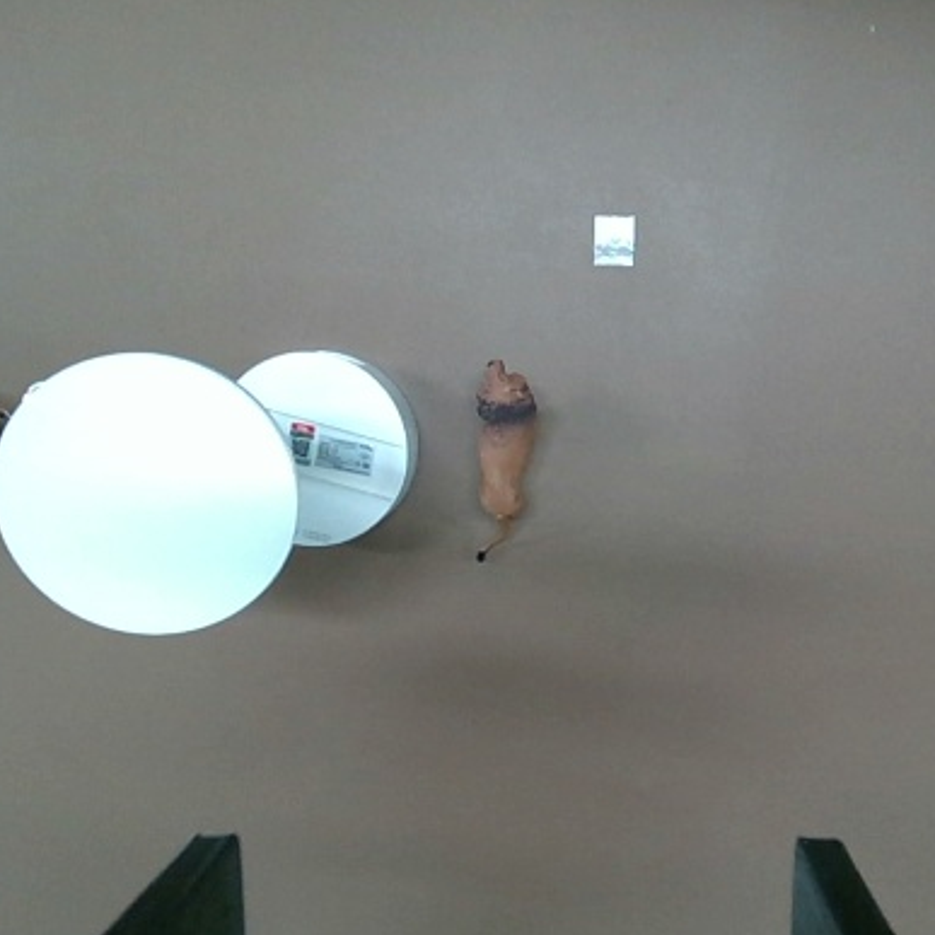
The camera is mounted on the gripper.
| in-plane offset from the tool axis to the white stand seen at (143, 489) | 16.5 cm left and 5.0 cm up. |
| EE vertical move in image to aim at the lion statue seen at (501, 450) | Up. |
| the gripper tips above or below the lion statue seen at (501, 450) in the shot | Below. |
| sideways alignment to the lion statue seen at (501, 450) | 3.6 cm left. |
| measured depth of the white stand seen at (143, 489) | 37.5 cm. |
